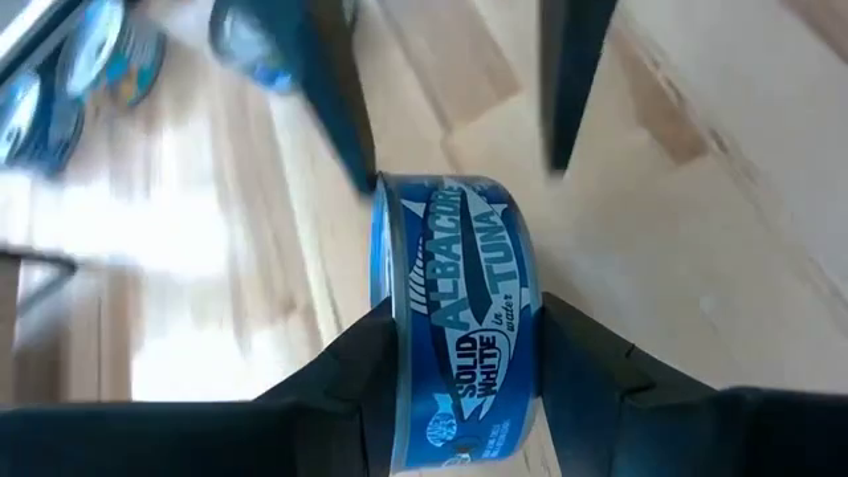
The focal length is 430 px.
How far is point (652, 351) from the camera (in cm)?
14.0
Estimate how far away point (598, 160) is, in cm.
16.3
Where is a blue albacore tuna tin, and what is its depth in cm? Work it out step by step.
Position in the image: (452, 249)
Endpoints: (397, 322), (540, 306)
Size in the image = √((540 − 397)² + (322 − 306)²) = 144 px
Physical size ≈ 3.1 cm
Distance = focal length × physical size / size in the image = 430 × 3.1 / 144 = 9.3 cm
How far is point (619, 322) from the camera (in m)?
0.147
